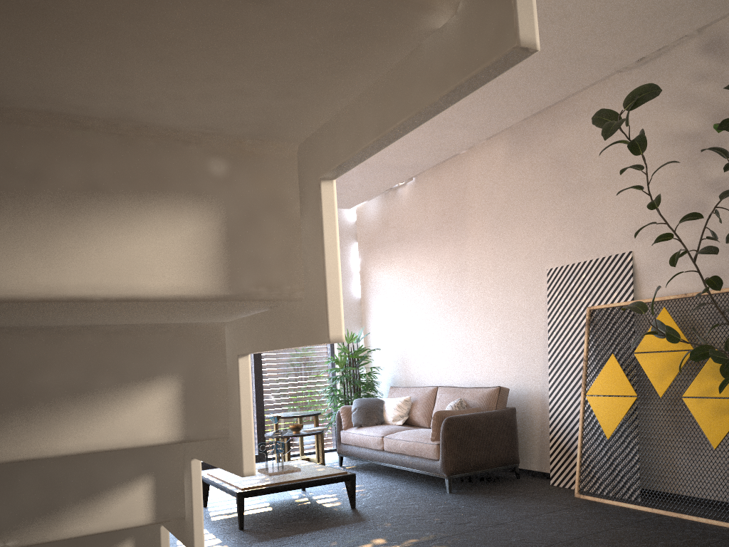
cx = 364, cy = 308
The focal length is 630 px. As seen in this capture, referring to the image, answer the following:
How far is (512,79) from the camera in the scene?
16.6 ft

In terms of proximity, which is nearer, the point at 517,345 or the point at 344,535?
the point at 344,535

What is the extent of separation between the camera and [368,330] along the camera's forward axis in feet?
30.0

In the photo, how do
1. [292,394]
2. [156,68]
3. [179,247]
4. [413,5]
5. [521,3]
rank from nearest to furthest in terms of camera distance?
[521,3], [413,5], [156,68], [179,247], [292,394]

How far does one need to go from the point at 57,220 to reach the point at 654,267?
523 centimetres

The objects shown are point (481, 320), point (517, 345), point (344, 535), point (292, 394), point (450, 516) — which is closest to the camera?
point (344, 535)

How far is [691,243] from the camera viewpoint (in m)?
4.81

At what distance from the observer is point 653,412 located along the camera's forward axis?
4.82m

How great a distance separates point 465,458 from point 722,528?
2184mm

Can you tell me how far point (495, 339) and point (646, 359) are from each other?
1971 mm

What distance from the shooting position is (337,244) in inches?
25.7

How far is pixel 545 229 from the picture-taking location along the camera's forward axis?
6.11m

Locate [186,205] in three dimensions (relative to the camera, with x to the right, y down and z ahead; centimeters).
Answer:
(-18, -10, 63)

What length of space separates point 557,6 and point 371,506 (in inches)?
160

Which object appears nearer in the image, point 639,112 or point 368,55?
point 368,55

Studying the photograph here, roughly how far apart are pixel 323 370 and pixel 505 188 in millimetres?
3891

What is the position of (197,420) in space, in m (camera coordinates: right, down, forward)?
(-0.24, 0.16, 0.90)

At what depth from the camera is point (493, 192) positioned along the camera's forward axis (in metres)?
6.76

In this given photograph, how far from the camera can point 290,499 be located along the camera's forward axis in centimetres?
590

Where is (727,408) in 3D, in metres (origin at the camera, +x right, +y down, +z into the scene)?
(2.49, 0.69, 4.33)

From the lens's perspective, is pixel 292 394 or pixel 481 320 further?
pixel 292 394

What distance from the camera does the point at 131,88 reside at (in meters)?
0.53

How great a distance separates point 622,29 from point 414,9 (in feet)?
15.3
